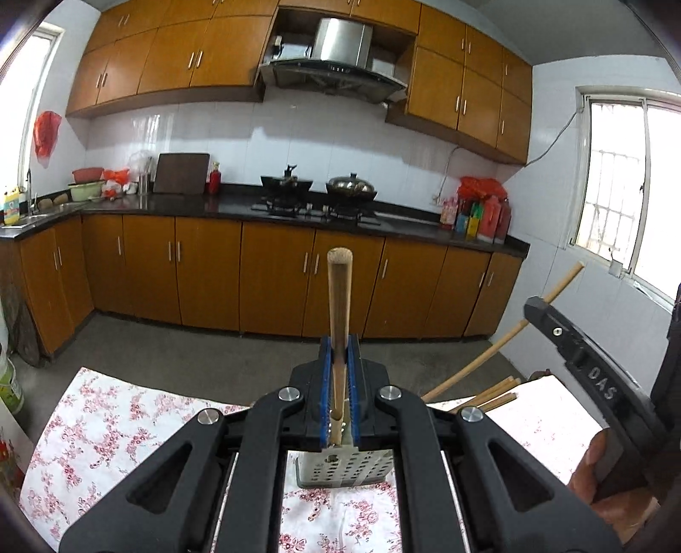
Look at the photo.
does the point at (216, 219) sit closer to the lens than the point at (428, 269) does
1: No 2: Yes
2
Quick one: depth of the point at (551, 259)?
1: 0.23 meters 2: 1.36 meters 3: 0.75 meters 4: 0.41 meters
2
Please tell me the depth of the point at (523, 364) as seen from the camera.
1: 0.82 meters 2: 1.50 meters
2
Which object lies further away from the lens, the point at (361, 88) or the point at (513, 423)?
1: the point at (361, 88) 2: the point at (513, 423)
1
